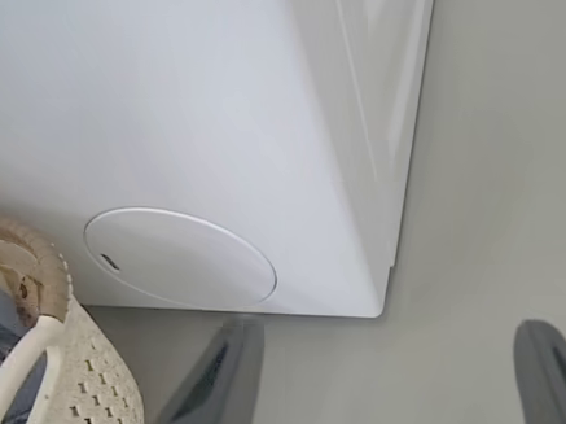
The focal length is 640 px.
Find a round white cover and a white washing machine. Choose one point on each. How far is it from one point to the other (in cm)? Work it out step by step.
Round white cover: at (180, 256), depth ~ 34.6 cm
White washing machine: at (122, 27), depth ~ 21.9 cm
Offset across the image ~ 8.6 cm
Depth offset = 34.6 - 21.9 = 12.7 cm
Total distance = sqrt(offset across the image**2 + depth offset**2) = sqrt(8.6**2 + 12.7**2) = 15.3 cm
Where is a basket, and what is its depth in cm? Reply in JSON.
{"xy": [84, 416], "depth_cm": 30.6}
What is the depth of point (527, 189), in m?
0.442
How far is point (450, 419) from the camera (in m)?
0.359
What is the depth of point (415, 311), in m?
0.402
